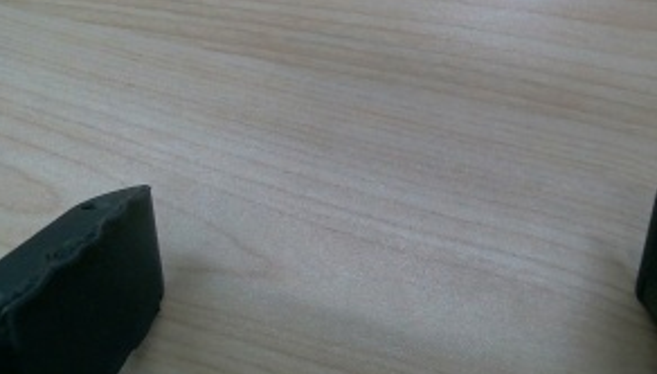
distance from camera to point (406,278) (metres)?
Point (406,278) sits about 0.097 metres away.

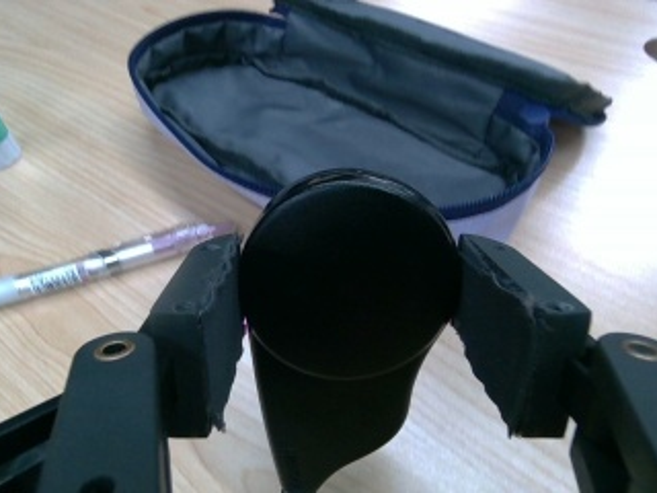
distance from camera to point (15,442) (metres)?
Point (15,442) sits about 0.060 metres away.

